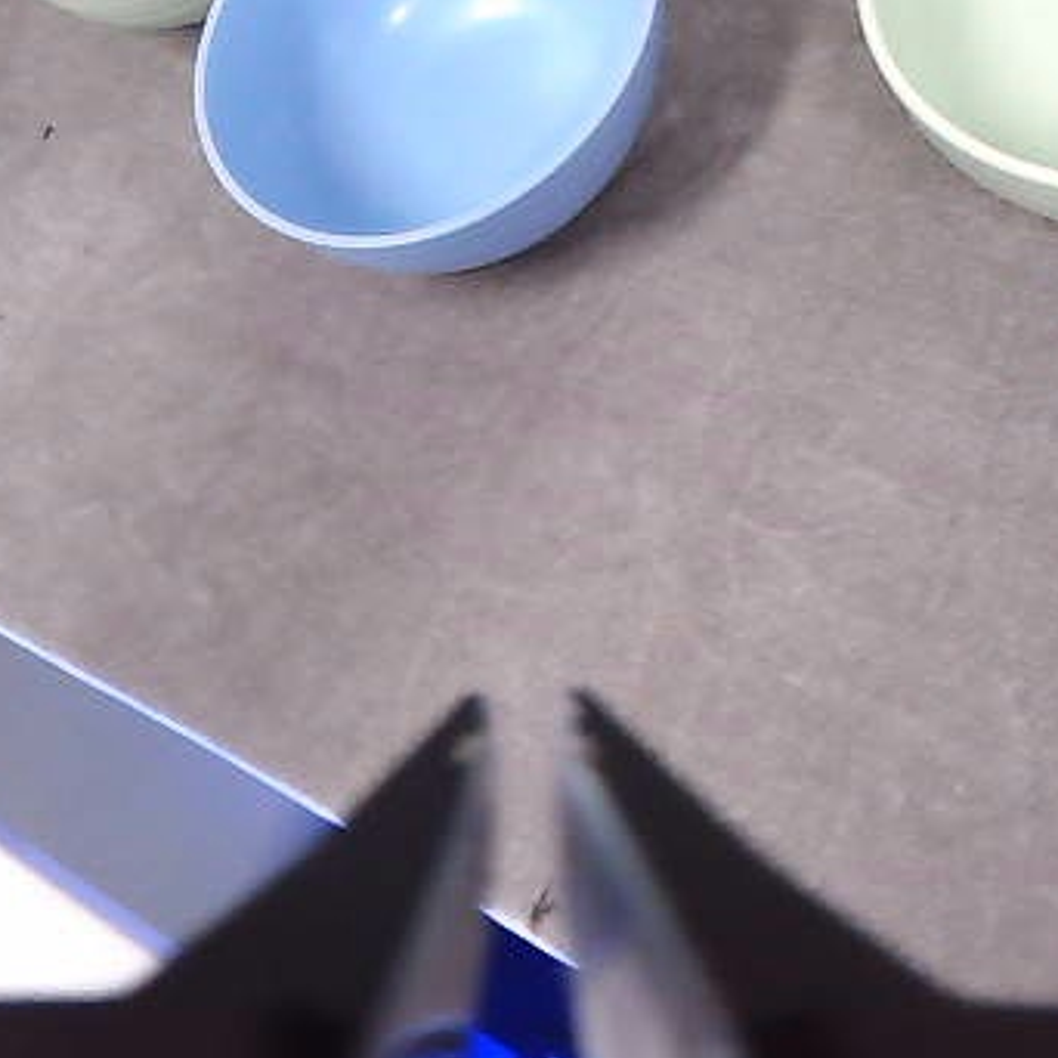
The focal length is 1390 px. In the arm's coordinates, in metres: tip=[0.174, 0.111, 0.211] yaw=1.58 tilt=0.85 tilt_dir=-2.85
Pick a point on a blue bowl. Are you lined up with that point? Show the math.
Blue bowl: at (431, 44)
Going straight down, the gripper lands at: (801, 953)
Error right in the image ≈ -0.091 m
Error up in the image ≈ 0.267 m
Image right, in the arm's axes = (cos(yaw), sin(yaw)) = (cos(1.58), sin(1.58)) = (-0.009, 1.000)
Image up, in the arm's axes = (-sin(yaw), cos(yaw)) = (-1.000, -0.009)
Move = error right * image right + error up * image up = -0.091 * (-0.009, 1.000) + 0.267 * (-1.000, -0.009) = (-0.266, -0.093) m
New position = tip + move = (0.174, 0.111) + (-0.266, -0.093) = (-0.092, 0.018) m
Length of the move = sqrt((-0.266)^2 + (-0.093)^2) = 0.282 m
Lined up (within 0.02 m)? 0.282 >= 0.02, so no
